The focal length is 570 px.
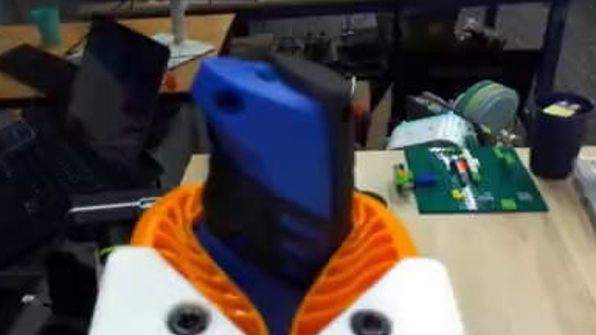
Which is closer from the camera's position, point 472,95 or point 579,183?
point 579,183

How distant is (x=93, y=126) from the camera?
3.047ft

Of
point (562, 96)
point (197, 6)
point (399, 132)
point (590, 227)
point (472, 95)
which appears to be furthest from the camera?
point (197, 6)

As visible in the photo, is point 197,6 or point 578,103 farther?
point 197,6

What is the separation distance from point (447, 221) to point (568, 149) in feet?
0.66

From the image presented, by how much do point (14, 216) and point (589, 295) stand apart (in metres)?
0.77

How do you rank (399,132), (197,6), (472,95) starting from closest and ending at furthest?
(399,132), (472,95), (197,6)

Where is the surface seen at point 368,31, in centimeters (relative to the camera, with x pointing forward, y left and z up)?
(341.4, -41.5, 80.8)

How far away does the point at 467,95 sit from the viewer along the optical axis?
1184 millimetres

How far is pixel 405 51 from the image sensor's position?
8.562ft

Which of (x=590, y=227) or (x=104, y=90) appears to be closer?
(x=590, y=227)

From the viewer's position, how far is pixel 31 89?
1.48m

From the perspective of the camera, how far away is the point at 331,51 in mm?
3165

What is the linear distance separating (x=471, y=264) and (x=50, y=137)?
2.408 ft

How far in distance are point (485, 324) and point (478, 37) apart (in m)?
2.43

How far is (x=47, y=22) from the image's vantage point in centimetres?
172.9

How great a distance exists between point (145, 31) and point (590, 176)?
4.602 ft

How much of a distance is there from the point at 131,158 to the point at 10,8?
292.4cm

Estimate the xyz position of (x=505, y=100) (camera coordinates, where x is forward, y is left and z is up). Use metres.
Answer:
(1.148, -0.406, 0.133)

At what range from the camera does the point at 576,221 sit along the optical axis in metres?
0.76

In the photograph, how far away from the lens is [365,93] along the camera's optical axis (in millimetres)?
1301

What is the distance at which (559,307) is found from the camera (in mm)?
629

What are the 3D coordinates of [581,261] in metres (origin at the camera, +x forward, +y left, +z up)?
(0.692, -0.333, -0.111)
